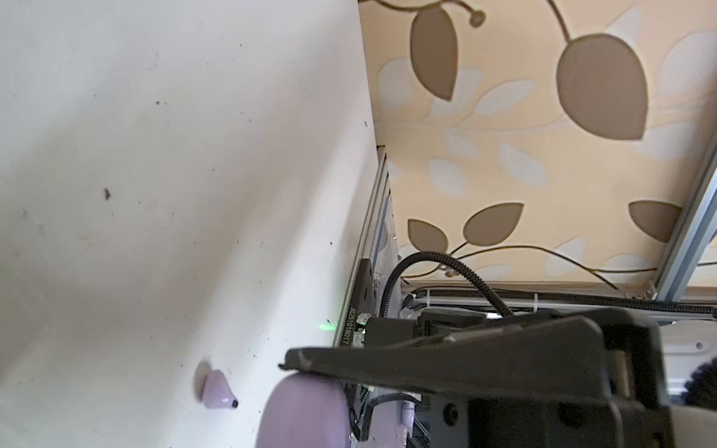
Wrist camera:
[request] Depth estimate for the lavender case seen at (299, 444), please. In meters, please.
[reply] approximately 0.079 meters
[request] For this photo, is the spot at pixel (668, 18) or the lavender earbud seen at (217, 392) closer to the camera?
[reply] the lavender earbud seen at (217, 392)
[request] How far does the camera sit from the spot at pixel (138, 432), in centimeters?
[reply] approximately 13.0 centimeters
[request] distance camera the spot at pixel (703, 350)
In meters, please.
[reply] approximately 0.368 meters
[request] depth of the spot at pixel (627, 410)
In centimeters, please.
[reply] approximately 10.7 centimeters
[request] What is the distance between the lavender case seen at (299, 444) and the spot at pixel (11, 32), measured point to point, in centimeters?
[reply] approximately 12.1 centimeters
